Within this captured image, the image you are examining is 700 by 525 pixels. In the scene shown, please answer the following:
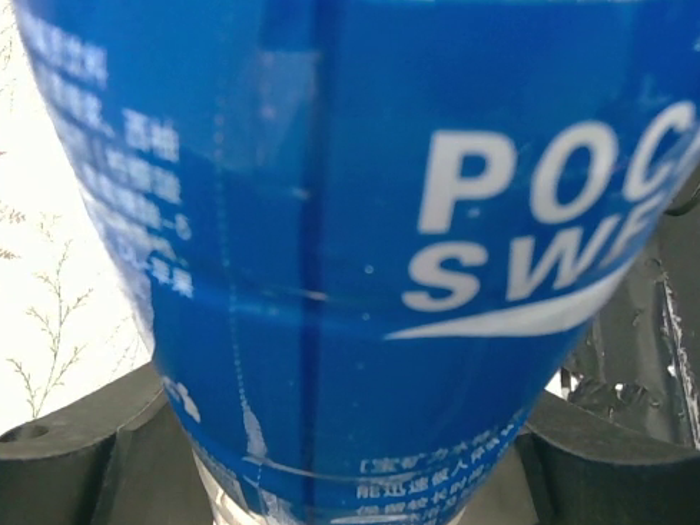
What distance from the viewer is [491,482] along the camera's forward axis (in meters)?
0.088

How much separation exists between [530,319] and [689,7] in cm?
2.8

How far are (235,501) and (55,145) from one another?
11.13 inches

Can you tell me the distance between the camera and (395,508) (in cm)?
7.1

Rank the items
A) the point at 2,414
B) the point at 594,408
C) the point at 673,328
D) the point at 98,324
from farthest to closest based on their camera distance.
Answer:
the point at 673,328, the point at 594,408, the point at 98,324, the point at 2,414

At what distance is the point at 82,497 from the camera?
0.063 metres

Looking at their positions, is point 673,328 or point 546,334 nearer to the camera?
point 546,334

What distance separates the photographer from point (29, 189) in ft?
0.949

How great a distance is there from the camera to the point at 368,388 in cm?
5.5

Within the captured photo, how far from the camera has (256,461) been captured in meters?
0.068

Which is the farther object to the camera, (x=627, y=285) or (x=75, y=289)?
(x=627, y=285)

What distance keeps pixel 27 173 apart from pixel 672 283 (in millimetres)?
366

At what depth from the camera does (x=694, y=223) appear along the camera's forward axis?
353 mm

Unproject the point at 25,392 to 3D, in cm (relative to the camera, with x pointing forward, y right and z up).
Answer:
(24.3, -14.4, -5.8)

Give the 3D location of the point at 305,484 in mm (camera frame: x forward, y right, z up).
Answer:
(67, -5, -27)

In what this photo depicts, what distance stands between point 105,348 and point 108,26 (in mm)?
245

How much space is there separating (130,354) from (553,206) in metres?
0.248

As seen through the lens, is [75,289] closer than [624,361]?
Yes

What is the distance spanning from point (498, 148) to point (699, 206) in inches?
15.12

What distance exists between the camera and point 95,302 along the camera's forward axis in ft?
0.877

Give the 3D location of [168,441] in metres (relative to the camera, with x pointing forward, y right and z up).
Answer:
(0.088, -0.029, -0.028)

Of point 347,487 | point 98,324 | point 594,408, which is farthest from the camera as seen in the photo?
point 594,408

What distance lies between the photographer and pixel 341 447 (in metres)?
0.061
